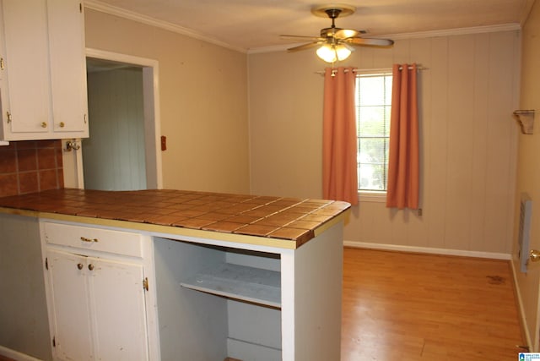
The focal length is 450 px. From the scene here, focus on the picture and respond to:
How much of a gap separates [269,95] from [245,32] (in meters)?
1.09

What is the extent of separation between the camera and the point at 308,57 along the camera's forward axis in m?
5.29

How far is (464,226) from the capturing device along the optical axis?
479 centimetres

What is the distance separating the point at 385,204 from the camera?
16.7ft

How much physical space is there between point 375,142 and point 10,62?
3762mm

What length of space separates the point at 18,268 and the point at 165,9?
2.27m

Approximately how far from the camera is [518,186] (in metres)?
4.20

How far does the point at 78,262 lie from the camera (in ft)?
7.81

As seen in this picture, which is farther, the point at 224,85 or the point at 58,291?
the point at 224,85

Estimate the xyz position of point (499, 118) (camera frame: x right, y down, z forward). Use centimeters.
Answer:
(233, -62, 454)

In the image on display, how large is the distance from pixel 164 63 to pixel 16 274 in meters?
2.27

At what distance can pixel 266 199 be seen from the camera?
2590mm

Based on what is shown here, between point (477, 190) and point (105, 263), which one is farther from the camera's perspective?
point (477, 190)

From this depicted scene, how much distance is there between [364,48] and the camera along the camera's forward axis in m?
4.97

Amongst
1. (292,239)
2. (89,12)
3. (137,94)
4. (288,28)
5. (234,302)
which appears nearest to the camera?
(292,239)

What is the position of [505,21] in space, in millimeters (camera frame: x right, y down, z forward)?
(2248, -1512, 4281)

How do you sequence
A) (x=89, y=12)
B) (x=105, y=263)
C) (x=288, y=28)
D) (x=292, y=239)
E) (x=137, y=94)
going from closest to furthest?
(x=292, y=239)
(x=105, y=263)
(x=89, y=12)
(x=288, y=28)
(x=137, y=94)

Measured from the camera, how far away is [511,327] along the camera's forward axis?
315 centimetres

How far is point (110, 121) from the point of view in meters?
6.26

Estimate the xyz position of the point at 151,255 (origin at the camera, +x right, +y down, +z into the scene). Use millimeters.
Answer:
(-571, 362, 2164)

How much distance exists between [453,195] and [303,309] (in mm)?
3425

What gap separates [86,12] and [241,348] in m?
2.66

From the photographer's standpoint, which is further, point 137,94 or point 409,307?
point 137,94
